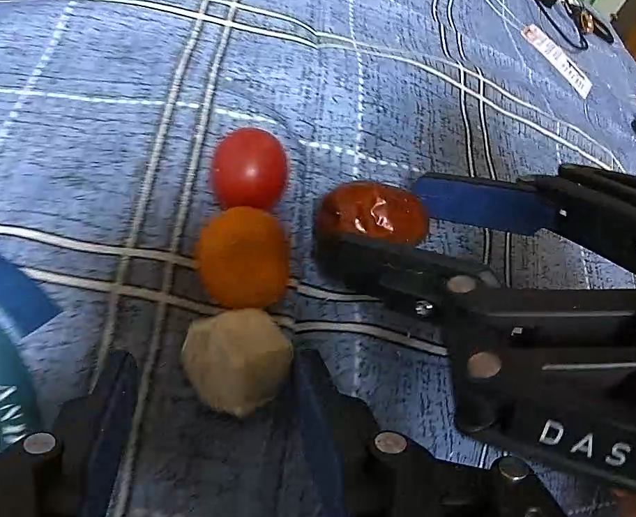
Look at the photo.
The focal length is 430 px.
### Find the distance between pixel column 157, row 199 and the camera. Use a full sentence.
The camera sees pixel column 157, row 199 at a depth of 15.0cm.

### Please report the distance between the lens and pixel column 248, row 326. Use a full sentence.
The image puts pixel column 248, row 326 at a depth of 11.8cm.

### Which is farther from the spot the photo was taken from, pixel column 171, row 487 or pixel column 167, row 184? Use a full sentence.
Given pixel column 171, row 487 and pixel column 167, row 184, the farther one from the lens is pixel column 167, row 184.

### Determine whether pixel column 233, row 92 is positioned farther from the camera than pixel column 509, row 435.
yes

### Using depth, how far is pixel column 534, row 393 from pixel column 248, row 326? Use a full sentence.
The distance from pixel column 534, row 393 to pixel column 248, row 326 is 7.7cm.

